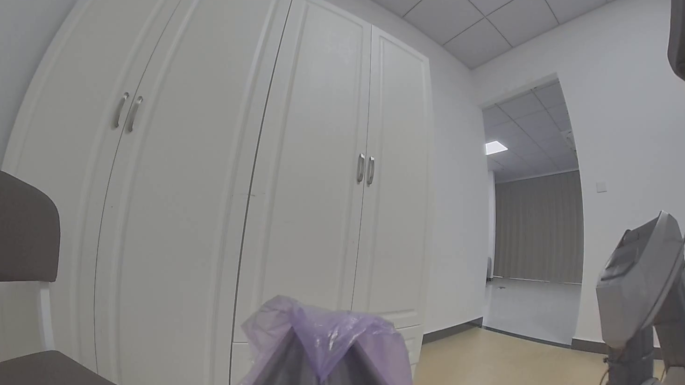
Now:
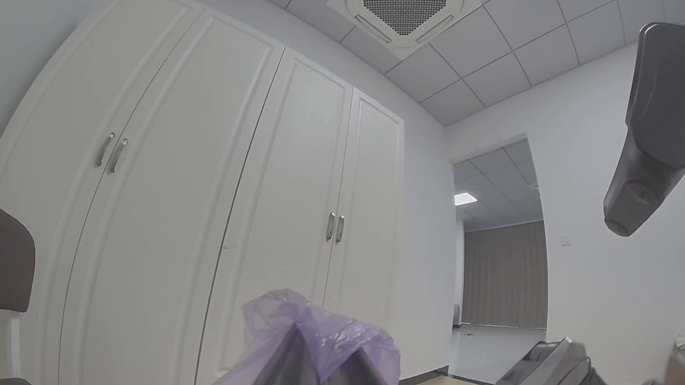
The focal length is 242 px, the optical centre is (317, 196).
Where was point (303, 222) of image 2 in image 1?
[332, 165]
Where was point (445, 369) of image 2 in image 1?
[479, 321]
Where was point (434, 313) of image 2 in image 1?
[468, 263]
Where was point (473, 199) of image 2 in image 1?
[504, 148]
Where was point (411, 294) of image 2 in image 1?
[444, 243]
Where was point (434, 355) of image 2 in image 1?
[467, 308]
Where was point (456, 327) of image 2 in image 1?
[489, 280]
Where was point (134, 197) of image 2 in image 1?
[155, 153]
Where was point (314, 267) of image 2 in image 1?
[347, 211]
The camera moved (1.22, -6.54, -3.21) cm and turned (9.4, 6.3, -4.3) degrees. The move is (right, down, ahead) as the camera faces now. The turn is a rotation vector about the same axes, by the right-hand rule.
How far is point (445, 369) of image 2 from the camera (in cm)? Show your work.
Same point in image 1: (479, 321)
Lens distortion: too large to triangulate
Depth ≈ 201.0 cm
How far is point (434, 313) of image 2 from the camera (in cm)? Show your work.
Same point in image 1: (468, 263)
Lens distortion: too large to triangulate
Depth ≈ 205.1 cm
